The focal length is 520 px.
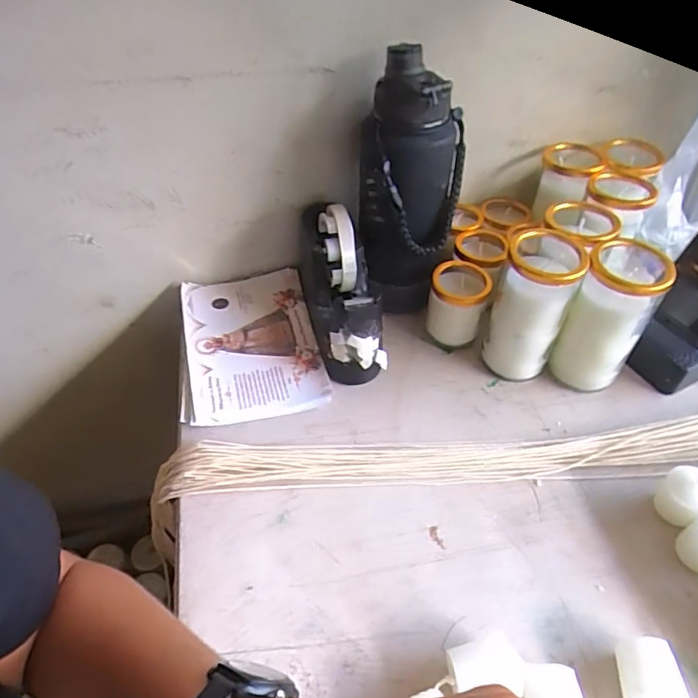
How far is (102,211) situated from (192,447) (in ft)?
0.94

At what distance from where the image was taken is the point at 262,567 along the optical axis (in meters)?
0.41

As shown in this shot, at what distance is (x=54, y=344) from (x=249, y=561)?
432mm

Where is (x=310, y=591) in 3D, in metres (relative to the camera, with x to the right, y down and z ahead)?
(-0.030, 0.187, 0.398)

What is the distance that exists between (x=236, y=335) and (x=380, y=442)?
0.21 m

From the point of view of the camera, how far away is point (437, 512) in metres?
0.44

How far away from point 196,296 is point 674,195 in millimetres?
555

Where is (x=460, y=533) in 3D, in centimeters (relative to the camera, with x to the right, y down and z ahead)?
(9.3, 15.4, 43.0)

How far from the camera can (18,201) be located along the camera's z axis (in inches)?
21.43

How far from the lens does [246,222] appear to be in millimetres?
621

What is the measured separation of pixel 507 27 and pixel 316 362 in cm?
40.9

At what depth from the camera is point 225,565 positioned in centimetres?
40.7

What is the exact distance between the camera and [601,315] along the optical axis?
0.48 meters

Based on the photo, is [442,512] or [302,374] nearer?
[442,512]

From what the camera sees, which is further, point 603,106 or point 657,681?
point 603,106

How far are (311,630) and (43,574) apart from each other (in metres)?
0.19

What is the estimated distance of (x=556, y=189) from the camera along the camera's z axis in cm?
62.7

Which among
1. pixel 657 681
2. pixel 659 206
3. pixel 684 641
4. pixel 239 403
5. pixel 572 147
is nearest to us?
pixel 657 681

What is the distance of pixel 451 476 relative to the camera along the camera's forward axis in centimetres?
46.7

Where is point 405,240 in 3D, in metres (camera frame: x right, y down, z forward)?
(0.057, -0.110, 0.522)

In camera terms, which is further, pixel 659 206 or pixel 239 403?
pixel 659 206

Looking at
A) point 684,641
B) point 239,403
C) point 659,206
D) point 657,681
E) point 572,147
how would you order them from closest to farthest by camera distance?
point 657,681 → point 684,641 → point 239,403 → point 659,206 → point 572,147

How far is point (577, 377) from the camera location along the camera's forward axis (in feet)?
1.74
